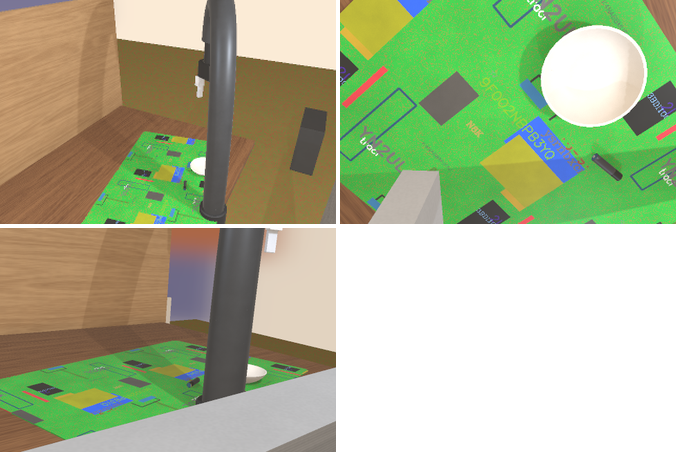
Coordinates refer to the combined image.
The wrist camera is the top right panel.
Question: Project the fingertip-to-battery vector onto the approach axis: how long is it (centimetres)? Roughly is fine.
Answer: 26 cm

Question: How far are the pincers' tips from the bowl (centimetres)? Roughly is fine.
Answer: 28 cm

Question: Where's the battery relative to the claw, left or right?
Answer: Right

